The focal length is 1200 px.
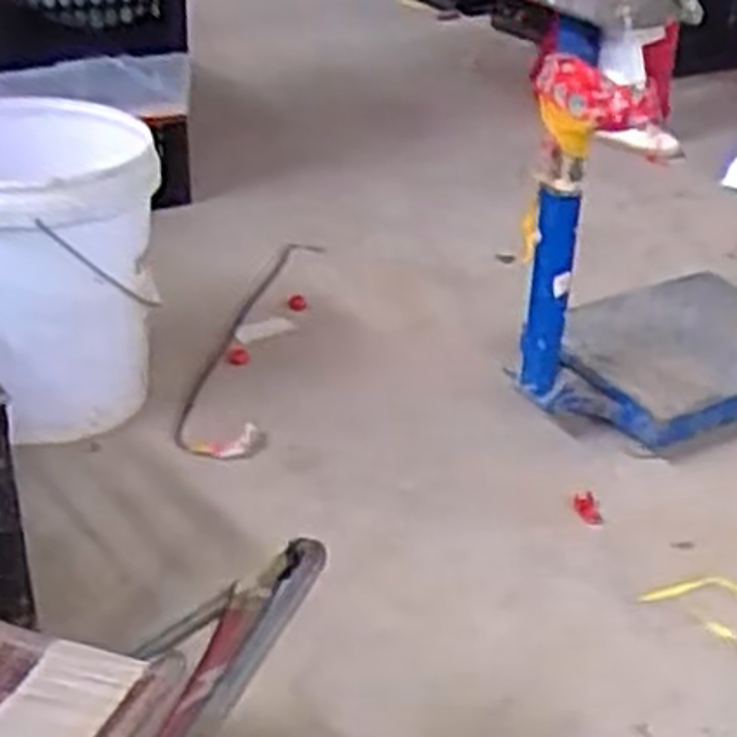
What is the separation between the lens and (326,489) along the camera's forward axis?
149.0 cm

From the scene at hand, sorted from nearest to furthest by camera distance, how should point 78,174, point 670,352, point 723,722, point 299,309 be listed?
point 723,722 < point 78,174 < point 670,352 < point 299,309

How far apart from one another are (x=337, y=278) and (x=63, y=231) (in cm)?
68.0

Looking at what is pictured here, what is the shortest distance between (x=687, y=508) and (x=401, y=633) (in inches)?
17.47

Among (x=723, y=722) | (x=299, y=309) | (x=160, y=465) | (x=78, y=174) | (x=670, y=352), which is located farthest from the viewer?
(x=299, y=309)

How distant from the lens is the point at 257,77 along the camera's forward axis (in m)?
2.708

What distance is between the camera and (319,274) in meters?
1.991

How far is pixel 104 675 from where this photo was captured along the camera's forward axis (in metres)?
0.972

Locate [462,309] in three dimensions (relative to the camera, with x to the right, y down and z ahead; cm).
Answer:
(14.5, -9.1, 185.4)

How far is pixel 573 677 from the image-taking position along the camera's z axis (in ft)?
4.038

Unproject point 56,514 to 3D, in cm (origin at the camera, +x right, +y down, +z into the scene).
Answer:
(-36.1, 17.0, 142.7)

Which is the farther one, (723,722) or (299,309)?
(299,309)

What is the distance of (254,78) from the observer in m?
2.703

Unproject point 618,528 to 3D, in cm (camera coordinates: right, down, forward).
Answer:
(30.6, 19.6, 145.6)

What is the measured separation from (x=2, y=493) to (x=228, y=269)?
0.868 metres

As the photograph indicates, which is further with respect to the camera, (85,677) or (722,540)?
(722,540)

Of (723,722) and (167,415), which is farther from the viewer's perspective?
(167,415)

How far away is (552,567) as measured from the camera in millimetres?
1389

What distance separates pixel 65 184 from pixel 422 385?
58.5 centimetres

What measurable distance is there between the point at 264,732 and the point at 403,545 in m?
0.307

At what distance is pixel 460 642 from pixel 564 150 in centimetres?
58.0

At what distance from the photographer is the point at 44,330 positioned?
56.00 inches

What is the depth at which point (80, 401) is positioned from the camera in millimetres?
1480
